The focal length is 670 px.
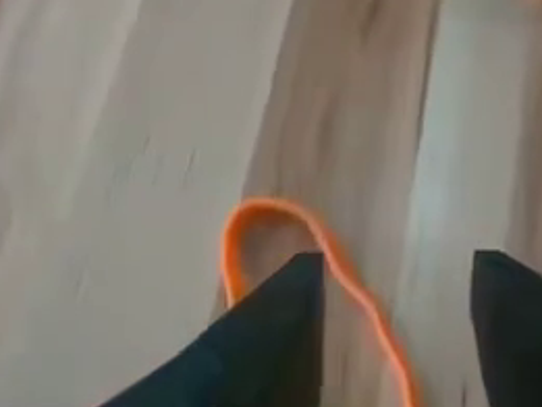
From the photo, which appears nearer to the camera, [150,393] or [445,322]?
[150,393]

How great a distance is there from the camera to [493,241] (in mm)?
172

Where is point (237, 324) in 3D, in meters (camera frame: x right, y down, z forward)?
(-0.004, 0.014, 0.078)

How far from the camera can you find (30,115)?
0.192 metres

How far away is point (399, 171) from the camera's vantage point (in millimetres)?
180

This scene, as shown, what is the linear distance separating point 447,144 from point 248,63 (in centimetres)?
6.1

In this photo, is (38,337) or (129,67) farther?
(129,67)

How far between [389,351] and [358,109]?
0.067 meters

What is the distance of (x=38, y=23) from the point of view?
201mm

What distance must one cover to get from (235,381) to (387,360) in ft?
0.349

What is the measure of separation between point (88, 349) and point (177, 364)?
0.354 ft

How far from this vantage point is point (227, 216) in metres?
0.179

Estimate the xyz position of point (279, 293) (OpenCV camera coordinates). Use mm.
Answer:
(1, 11, 87)

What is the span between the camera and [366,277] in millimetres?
171

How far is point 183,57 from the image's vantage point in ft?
0.639

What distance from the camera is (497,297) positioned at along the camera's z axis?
8.8 centimetres

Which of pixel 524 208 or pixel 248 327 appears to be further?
pixel 524 208
